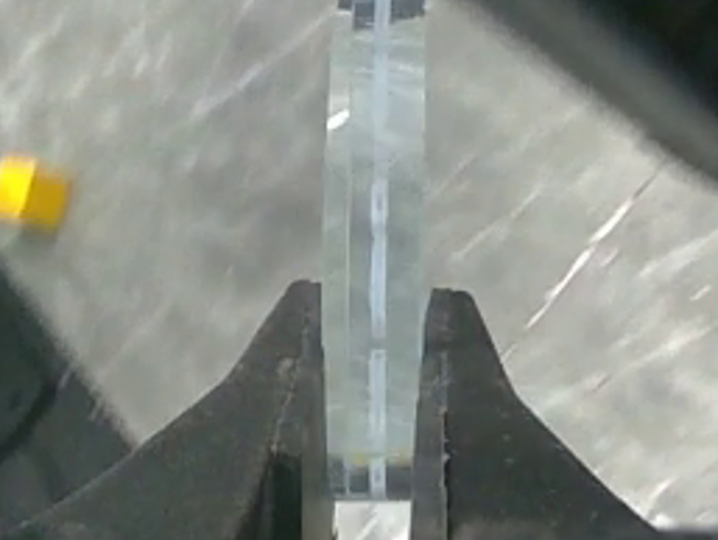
(1) how far away is the small yellow cube @ (29,188) from the camera in this shot
(in cm) Return JSON.
Solution: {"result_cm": 57.7}
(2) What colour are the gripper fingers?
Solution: They're dark grey to black.
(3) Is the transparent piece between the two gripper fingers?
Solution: Yes, it sits between the two fingers.
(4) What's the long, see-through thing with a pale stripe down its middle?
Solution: It's a clear, narrow strip or block of transparent material, though I can't tell exactly what it's for.
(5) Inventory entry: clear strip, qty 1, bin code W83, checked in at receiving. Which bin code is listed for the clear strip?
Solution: The bin code listed is W83.
